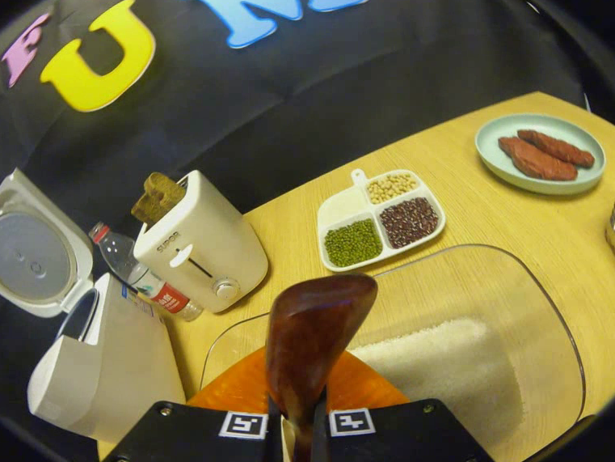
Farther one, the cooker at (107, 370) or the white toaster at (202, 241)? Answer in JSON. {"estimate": "white toaster"}
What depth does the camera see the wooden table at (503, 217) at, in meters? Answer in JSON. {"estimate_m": 0.234}
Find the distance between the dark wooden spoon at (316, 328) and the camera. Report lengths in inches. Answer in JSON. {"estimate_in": 2.7}
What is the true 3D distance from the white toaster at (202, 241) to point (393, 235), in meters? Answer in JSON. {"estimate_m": 0.214}
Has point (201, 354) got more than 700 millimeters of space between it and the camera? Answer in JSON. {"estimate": false}
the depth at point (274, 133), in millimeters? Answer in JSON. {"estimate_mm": 513}
